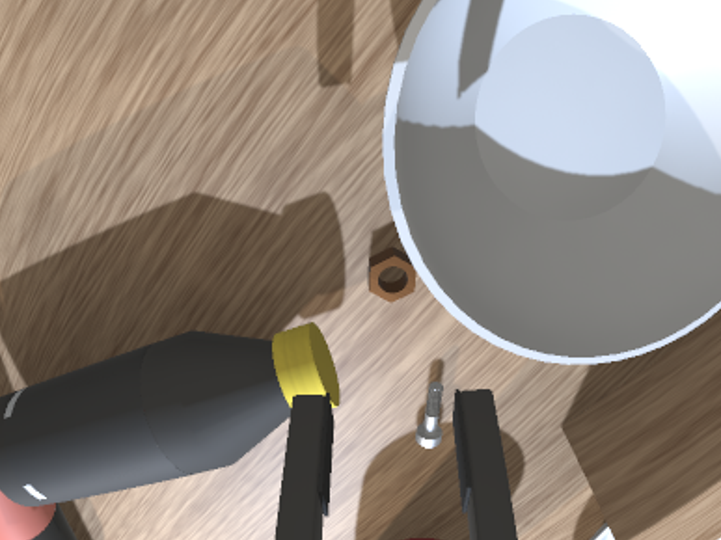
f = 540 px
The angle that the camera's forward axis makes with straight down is 26°.
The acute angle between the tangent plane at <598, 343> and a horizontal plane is 79°.
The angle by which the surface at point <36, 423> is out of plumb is 37°.
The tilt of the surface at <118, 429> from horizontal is 31°.
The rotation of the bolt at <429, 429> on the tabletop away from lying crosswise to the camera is 88°.
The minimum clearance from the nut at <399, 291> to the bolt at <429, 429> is 4.4 centimetres.
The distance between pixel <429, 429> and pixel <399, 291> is 6.8 centimetres.
